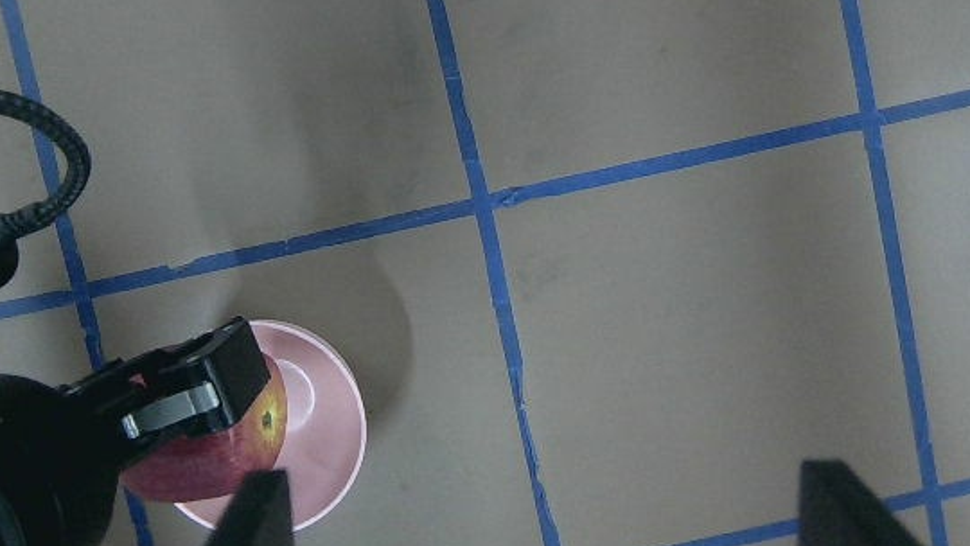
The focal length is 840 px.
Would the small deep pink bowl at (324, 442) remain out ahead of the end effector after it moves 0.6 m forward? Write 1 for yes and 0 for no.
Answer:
0
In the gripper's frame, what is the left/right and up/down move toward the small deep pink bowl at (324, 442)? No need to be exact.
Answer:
left: 0.11 m; down: 0.13 m
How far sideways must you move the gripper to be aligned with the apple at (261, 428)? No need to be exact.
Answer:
left: 0.11 m
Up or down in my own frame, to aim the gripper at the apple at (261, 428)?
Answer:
down
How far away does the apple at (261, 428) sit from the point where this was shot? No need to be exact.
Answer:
0.37 m
